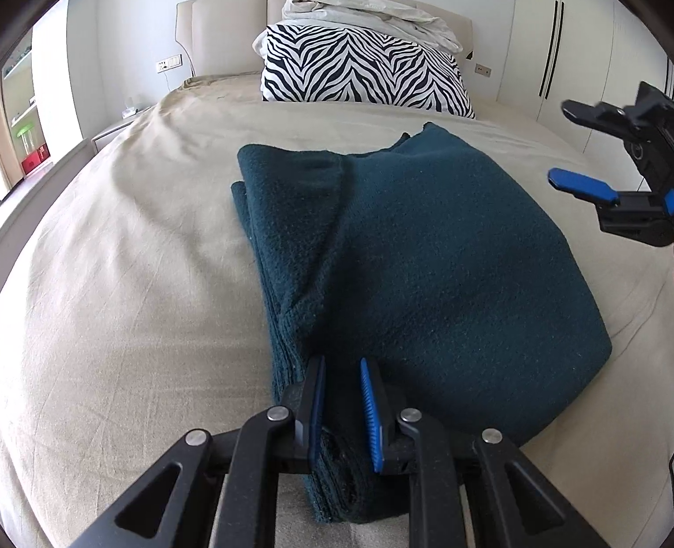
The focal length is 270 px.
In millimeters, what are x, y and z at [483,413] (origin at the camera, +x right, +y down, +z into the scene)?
(60, 56, 88)

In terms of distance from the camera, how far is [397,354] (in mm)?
110

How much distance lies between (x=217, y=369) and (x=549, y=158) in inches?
27.20

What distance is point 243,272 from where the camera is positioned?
0.146m

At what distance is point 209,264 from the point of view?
0.148 meters

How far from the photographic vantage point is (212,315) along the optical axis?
125mm

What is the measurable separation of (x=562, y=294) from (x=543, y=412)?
0.212ft

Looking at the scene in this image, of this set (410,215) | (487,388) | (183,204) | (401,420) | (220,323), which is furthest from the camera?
(183,204)

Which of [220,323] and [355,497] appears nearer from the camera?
[355,497]

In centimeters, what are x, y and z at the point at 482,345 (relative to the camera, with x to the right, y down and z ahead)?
(6.6, 3.1, 10.6)

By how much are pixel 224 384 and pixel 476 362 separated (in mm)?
110

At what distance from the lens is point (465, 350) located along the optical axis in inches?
4.21

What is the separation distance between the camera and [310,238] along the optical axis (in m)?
0.132

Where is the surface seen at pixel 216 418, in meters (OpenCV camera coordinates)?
(-0.049, 0.058, 0.091)

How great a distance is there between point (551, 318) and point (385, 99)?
2.043ft

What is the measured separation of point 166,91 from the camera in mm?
1069

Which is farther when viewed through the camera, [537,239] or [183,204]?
[183,204]

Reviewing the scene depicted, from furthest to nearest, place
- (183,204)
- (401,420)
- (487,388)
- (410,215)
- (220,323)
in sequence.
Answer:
(183,204) > (410,215) > (220,323) > (487,388) > (401,420)

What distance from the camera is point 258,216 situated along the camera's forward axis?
13.1 centimetres

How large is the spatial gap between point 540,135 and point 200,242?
100.4 centimetres

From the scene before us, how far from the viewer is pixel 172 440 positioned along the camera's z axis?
80 mm

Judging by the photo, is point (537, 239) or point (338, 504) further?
point (537, 239)
